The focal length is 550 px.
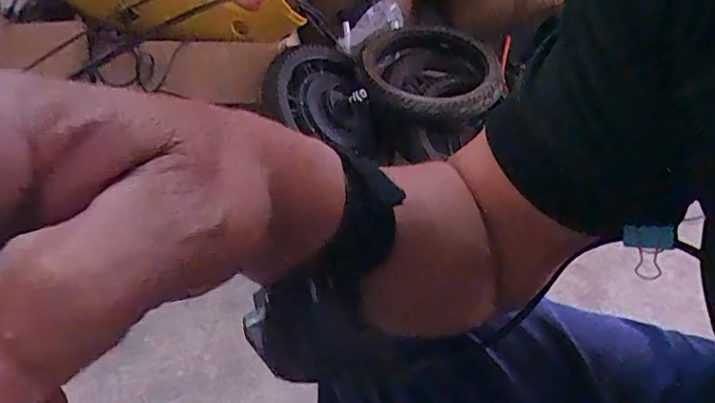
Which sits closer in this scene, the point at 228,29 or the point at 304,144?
the point at 304,144

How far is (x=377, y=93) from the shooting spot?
131.5 cm

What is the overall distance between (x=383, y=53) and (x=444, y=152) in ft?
0.998

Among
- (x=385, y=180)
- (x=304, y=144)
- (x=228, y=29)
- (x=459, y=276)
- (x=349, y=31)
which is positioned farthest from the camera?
(x=349, y=31)

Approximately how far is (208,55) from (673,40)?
0.971 m

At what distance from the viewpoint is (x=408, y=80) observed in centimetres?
139.4

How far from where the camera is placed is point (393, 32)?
57.23 inches

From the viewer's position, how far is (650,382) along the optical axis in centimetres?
39.0

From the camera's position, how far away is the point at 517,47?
58.96 inches

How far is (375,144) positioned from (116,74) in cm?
59.2

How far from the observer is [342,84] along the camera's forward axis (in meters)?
1.326

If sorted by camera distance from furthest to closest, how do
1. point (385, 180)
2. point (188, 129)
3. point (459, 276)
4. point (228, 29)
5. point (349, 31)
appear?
point (349, 31), point (228, 29), point (459, 276), point (385, 180), point (188, 129)

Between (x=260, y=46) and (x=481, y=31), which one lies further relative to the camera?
(x=481, y=31)

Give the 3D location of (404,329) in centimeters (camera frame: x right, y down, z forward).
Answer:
(2.6, 7.0, 30.2)

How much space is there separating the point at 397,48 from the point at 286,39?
30.5 centimetres

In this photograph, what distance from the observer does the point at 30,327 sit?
9.8 cm

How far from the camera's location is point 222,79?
1210 millimetres

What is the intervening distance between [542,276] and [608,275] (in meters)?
0.125

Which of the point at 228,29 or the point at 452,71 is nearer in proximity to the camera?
the point at 228,29

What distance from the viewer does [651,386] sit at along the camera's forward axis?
38.7 centimetres

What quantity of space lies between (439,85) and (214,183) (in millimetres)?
1332

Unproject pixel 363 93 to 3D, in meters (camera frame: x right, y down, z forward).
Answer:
(0.014, -0.250, 1.282)

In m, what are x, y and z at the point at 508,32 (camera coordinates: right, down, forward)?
(0.401, -0.446, 1.471)
